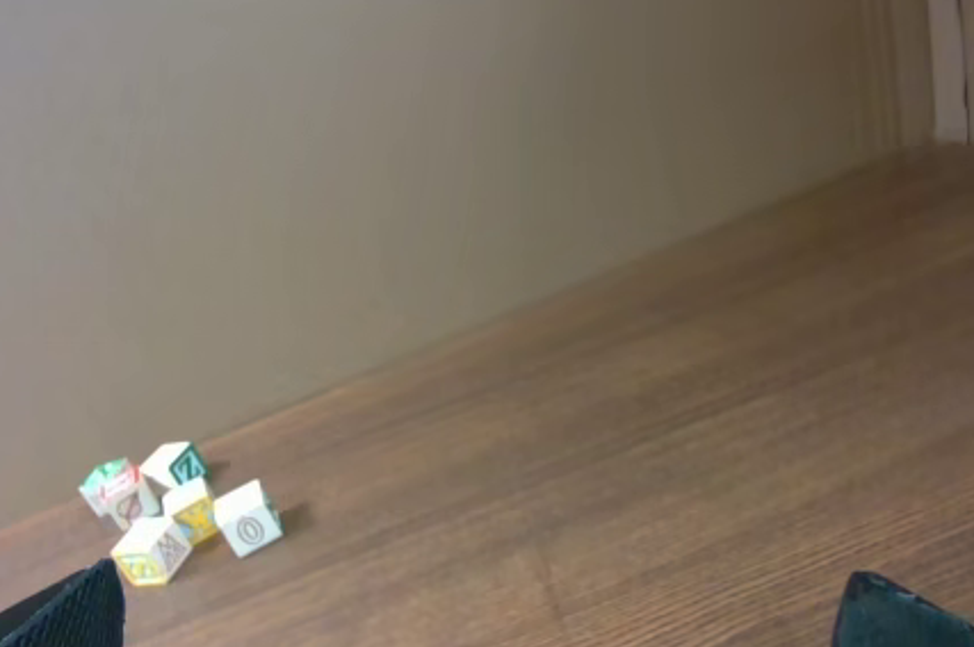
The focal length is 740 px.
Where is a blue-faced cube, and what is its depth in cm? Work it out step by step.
Position in the image: (174, 465)
Opposite edges: (146, 474), (199, 454)
Apparent size = sqrt((199 - 146)^2 + (474 - 454)^2) = 57 px
Actual size: about 4.0 cm
Depth = focal length * actual size / apparent size = 740 * 4.0 / 57 = 51.9 cm
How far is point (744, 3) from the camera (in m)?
0.608
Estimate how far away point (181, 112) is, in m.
0.548
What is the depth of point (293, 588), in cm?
41.5
